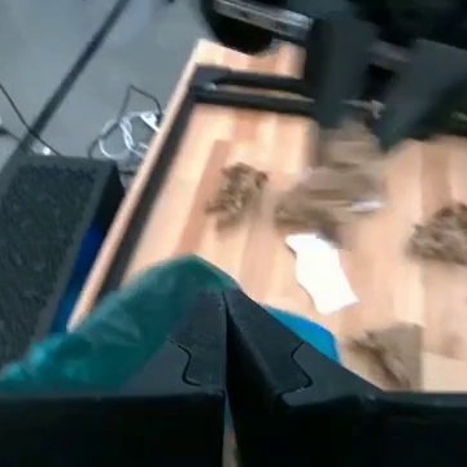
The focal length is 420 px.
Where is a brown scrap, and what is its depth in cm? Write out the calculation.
Position in the image: (235, 196)
Edges: (222, 225), (248, 165)
Span in the image = sqrt((248 - 222)**2 + (225 - 165)**2) = 65 px
Real span ~ 9.5 cm
Depth = focal length * real span / span in the image = 420 * 9.5 / 65 = 61.4 cm
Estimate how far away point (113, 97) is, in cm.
199.2
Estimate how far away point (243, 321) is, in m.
0.084
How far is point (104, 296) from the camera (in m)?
0.524
